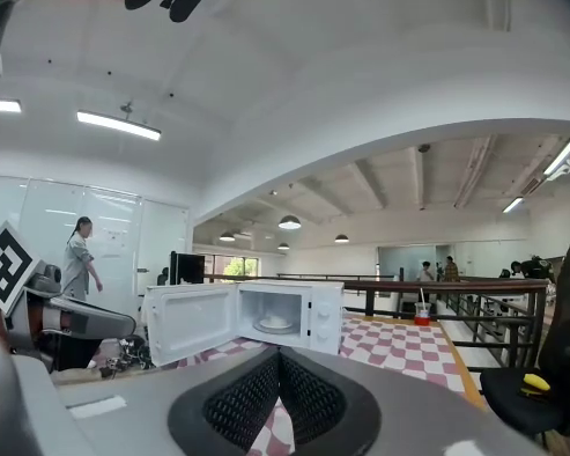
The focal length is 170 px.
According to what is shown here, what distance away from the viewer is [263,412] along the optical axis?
6.6 centimetres

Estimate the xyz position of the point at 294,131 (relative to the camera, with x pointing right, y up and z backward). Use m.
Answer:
(0.118, 1.216, -2.114)

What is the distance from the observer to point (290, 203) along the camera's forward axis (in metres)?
5.765

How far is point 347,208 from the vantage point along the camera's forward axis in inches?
234.28

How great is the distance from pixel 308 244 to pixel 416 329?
17.302ft

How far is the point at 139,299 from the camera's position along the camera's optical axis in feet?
8.382

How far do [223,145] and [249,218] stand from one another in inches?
118.69

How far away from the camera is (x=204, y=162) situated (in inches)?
150.54

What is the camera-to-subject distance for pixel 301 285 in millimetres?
621

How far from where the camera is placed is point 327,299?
0.541 metres

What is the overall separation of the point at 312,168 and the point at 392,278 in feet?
14.762

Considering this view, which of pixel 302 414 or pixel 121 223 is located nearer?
pixel 302 414

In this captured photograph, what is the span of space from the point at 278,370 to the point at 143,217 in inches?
154.47

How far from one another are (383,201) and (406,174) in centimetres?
136.6

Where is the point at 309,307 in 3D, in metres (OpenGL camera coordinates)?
(0.090, -0.286, -0.588)

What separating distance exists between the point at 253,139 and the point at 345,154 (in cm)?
159.6

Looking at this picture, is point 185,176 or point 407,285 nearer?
point 407,285

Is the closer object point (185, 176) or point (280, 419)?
point (280, 419)

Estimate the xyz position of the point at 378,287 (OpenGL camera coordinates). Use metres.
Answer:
(0.702, -0.423, -1.162)

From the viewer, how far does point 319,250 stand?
587.4 cm

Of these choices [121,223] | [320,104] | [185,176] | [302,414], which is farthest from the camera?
[185,176]

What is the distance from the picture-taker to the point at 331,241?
5.942 meters

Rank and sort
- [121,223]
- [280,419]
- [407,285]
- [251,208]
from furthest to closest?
[251,208] > [121,223] > [407,285] > [280,419]
